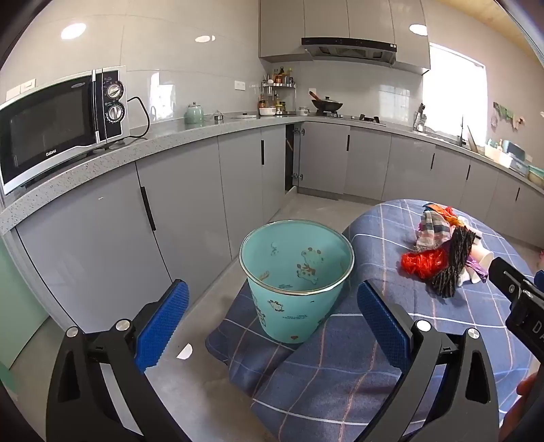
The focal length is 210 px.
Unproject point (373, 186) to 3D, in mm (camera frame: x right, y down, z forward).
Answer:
(929, -349, 1757)

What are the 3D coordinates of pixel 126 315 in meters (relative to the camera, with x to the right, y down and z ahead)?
(-0.467, 0.292, 0.505)

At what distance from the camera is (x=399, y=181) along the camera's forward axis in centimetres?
162.4

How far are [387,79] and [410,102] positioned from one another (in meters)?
0.35

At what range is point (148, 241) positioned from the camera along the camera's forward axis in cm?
57.0

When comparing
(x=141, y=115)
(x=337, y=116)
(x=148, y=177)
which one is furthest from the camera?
(x=337, y=116)

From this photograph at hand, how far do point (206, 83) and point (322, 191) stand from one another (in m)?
1.42

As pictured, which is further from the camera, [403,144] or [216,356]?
[403,144]

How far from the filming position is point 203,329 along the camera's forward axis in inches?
31.66

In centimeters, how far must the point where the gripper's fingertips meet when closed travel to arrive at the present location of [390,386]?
22.9

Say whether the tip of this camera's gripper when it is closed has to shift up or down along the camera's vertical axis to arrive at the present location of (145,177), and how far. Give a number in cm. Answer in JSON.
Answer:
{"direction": "up", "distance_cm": 16.8}

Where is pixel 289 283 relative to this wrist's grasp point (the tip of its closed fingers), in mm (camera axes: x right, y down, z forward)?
(46, 124, 416)

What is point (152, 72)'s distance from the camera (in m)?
0.83

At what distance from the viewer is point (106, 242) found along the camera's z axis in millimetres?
427

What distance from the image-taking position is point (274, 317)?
367 millimetres

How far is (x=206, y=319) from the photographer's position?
0.85m

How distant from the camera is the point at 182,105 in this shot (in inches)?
45.06

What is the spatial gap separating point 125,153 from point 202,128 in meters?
0.31

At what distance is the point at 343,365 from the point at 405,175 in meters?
1.83

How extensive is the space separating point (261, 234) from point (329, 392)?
0.33m

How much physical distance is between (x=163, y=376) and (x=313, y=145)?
196.5 cm

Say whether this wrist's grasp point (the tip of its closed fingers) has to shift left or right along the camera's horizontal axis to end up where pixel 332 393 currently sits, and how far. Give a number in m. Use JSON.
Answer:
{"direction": "right", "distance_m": 0.079}

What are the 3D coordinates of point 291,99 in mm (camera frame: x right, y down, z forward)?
(224, -1448, 2130)

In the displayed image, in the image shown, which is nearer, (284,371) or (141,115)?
(284,371)

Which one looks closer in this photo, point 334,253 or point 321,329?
point 321,329

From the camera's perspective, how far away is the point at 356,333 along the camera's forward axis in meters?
0.26

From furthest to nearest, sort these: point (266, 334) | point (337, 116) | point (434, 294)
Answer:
point (337, 116) > point (266, 334) > point (434, 294)
